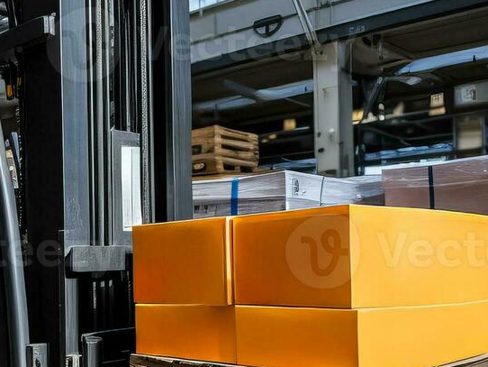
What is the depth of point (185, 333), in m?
2.447
